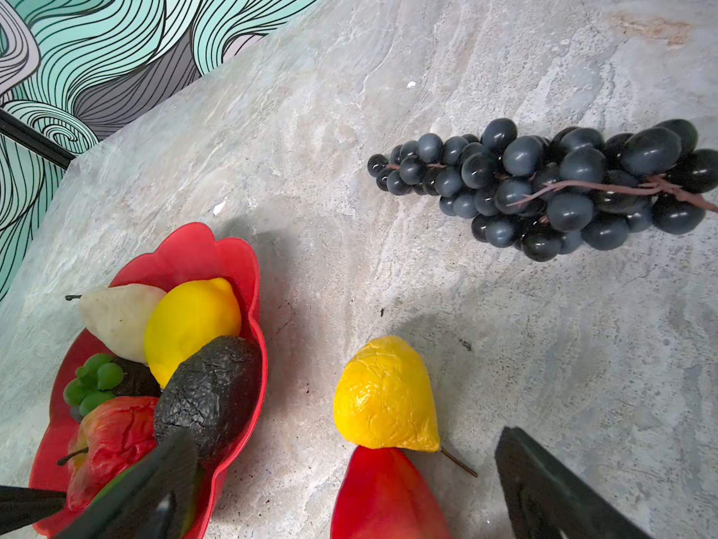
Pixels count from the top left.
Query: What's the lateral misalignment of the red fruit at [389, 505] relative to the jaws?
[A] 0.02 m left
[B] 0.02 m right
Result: B
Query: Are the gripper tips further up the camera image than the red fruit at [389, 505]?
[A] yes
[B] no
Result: A
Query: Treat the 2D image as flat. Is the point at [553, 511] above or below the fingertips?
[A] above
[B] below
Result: B
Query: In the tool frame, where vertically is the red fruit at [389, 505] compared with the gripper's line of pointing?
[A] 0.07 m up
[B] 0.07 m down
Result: B
